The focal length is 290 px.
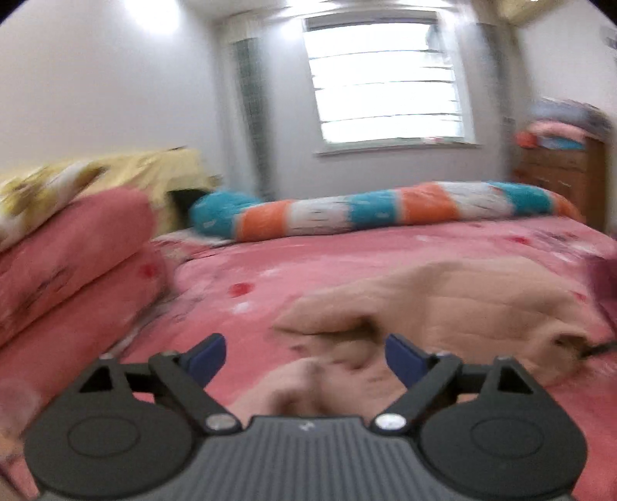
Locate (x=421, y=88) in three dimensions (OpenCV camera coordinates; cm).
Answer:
(102.8, -163.8, 205.9)

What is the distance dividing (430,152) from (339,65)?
3.649ft

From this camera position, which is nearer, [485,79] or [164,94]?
[164,94]

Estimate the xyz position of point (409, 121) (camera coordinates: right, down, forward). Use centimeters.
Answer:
(91.6, -132.6, 220.1)

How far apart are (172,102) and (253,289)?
158.9 centimetres

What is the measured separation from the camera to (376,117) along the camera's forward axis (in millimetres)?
2232

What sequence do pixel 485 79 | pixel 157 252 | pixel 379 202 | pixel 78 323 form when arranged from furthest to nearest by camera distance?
pixel 485 79
pixel 379 202
pixel 157 252
pixel 78 323

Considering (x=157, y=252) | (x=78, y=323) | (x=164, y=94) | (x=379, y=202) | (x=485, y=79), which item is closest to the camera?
(x=78, y=323)

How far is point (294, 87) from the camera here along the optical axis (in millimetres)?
2147

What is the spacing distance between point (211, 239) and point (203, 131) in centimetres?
127.0

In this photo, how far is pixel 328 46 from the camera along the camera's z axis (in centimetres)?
201.7

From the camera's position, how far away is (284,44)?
6.493 feet

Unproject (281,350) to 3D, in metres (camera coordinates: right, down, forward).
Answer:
(-0.041, 0.133, 0.486)

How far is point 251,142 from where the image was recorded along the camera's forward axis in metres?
2.228

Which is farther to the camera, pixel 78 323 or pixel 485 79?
pixel 485 79

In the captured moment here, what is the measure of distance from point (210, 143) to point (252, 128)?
1.219 feet

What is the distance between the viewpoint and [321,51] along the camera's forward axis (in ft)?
6.721

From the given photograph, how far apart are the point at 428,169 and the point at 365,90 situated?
0.886 metres

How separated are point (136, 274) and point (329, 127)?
2.252 metres

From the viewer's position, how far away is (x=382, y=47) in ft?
6.413

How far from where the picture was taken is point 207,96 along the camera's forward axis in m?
1.939

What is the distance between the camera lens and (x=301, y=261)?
0.857 metres

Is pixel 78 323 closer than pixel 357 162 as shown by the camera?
Yes
